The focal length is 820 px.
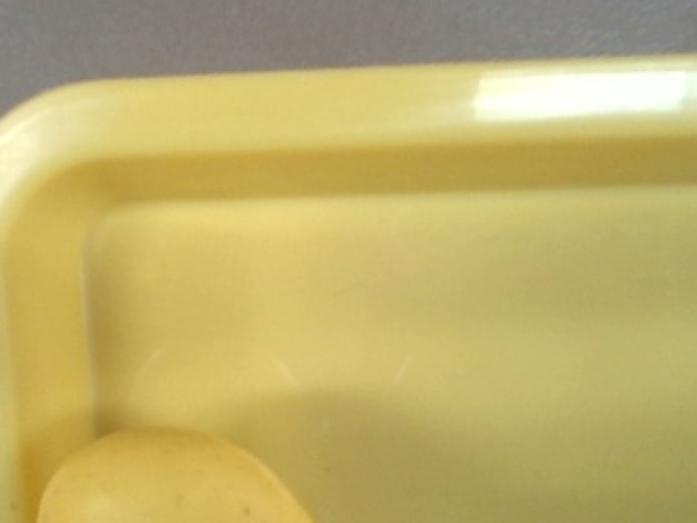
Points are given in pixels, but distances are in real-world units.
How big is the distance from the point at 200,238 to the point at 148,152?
0.027 metres

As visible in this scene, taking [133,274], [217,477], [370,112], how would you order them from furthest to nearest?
[133,274], [370,112], [217,477]

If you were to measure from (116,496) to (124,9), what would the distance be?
111 millimetres

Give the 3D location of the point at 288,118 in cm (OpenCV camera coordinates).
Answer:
(-1.3, -2.9, 16.9)

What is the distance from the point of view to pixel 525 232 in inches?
7.75

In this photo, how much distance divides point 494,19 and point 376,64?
27 mm

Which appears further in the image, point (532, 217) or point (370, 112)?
point (532, 217)

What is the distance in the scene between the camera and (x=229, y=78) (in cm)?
16.7

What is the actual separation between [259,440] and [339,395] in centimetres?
2.3

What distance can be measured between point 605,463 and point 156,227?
0.401 feet

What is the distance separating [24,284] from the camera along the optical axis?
17.7 centimetres

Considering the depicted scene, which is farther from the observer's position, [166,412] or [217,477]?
[166,412]

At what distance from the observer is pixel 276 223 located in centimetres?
19.3

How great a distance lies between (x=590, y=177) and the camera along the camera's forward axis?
7.59 inches

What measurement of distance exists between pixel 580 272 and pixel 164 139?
0.328ft

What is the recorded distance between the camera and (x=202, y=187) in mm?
186

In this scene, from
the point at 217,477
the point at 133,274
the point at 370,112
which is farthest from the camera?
the point at 133,274

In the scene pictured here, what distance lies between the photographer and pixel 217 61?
0.190m

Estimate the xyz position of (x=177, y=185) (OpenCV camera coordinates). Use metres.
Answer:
(-0.039, -0.017, 0.185)

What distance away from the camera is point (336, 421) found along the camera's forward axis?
0.649ft

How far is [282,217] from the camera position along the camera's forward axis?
7.59 inches

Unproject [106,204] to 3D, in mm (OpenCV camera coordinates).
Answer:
(-57, -13, 187)
